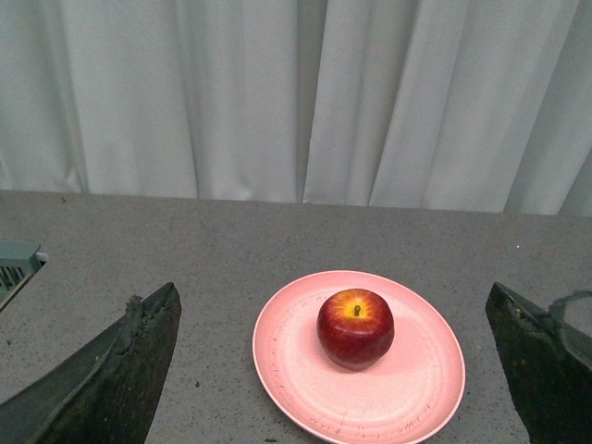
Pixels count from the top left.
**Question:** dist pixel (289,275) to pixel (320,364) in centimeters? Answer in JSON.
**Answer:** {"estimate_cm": 15.9}

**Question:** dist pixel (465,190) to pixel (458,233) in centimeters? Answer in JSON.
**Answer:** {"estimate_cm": 10.3}

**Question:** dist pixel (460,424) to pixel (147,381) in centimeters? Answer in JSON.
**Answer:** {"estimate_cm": 37.5}

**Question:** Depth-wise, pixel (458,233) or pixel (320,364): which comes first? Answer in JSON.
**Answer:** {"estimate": "pixel (320,364)"}

